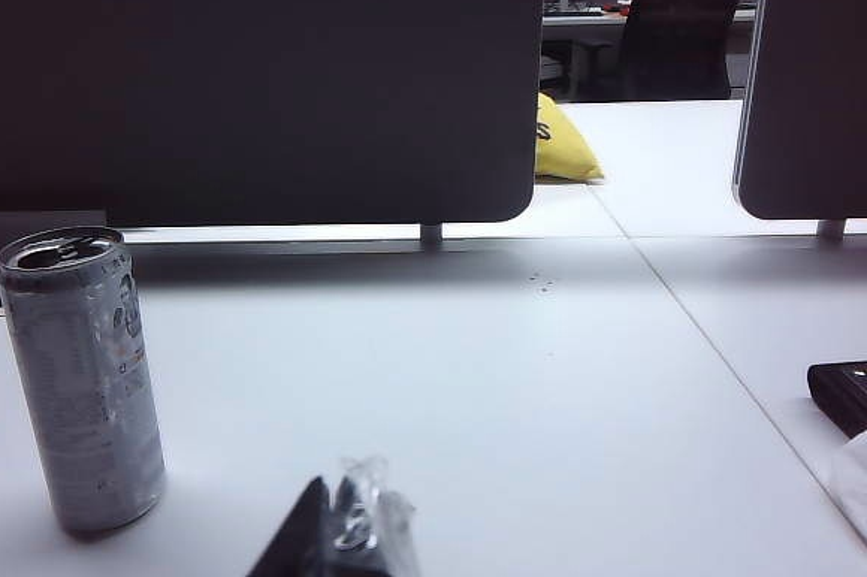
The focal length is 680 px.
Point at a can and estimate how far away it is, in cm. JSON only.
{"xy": [79, 378], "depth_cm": 30.3}
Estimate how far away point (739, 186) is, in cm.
64.9
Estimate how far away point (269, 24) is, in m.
0.61
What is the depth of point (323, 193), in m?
0.67
